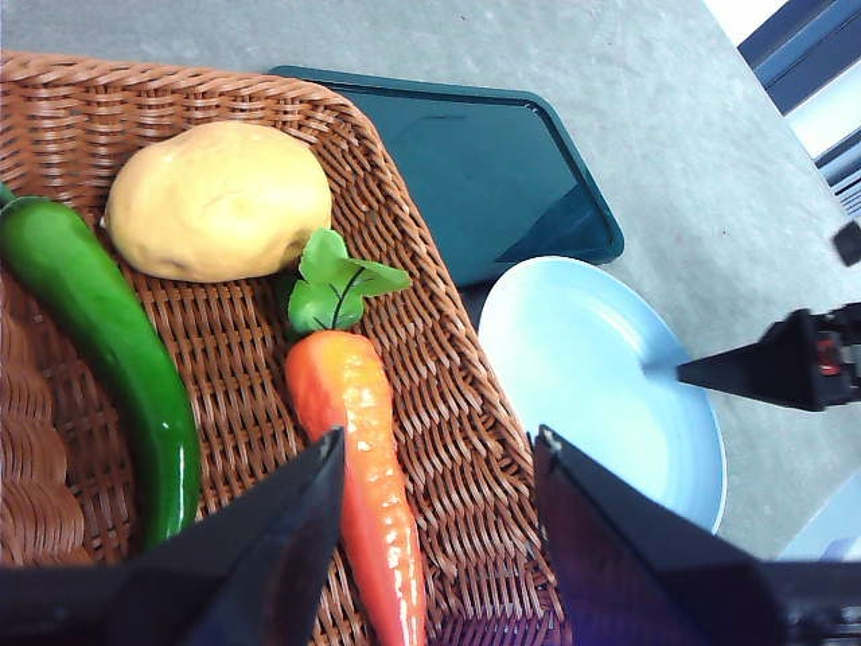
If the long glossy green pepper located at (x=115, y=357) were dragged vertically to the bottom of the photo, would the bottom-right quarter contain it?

no

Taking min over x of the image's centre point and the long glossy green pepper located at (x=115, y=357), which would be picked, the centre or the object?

the object

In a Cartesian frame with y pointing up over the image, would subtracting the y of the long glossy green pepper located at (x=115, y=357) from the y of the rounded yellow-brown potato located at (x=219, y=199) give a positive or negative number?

positive

